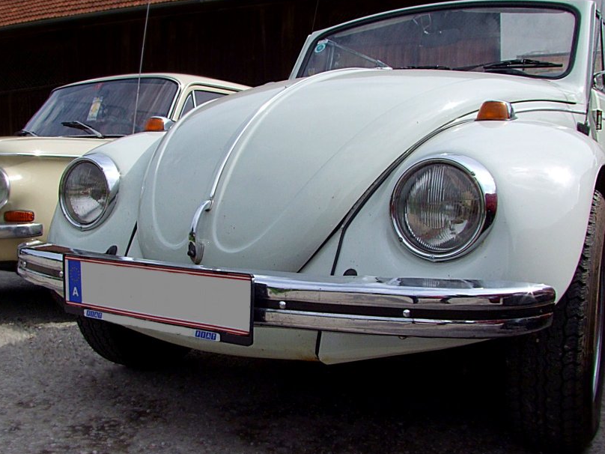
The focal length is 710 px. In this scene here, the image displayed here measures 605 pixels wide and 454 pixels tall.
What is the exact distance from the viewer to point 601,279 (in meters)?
2.13

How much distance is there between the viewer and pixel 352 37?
3397 millimetres

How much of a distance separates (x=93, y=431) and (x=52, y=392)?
0.45 m

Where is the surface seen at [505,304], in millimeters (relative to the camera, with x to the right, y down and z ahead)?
(458, 175, 1604)

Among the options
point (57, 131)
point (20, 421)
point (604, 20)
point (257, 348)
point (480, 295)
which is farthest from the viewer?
point (57, 131)

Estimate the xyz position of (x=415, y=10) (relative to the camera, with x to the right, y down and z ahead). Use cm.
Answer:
(52, -99, 322)

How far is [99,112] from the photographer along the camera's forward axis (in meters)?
4.54

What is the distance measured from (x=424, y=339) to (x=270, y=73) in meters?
12.5

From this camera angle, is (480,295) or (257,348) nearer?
(480,295)

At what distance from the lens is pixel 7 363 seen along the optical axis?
3.02m

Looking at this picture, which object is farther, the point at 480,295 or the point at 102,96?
the point at 102,96

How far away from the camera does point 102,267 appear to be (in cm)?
207

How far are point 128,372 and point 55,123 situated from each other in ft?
7.55

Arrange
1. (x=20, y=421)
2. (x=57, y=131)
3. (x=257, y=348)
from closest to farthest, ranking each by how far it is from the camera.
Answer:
(x=257, y=348), (x=20, y=421), (x=57, y=131)

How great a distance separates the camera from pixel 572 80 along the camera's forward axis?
2.77 metres

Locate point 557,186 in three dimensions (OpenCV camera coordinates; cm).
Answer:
(64, -10, 178)

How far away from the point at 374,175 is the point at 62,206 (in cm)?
117

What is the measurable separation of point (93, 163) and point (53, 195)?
1.37 m

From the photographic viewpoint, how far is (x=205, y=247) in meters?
2.01

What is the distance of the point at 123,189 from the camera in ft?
7.96

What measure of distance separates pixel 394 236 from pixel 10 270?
8.55 ft

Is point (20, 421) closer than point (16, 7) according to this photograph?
Yes

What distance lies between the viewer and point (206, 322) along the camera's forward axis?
6.12 feet
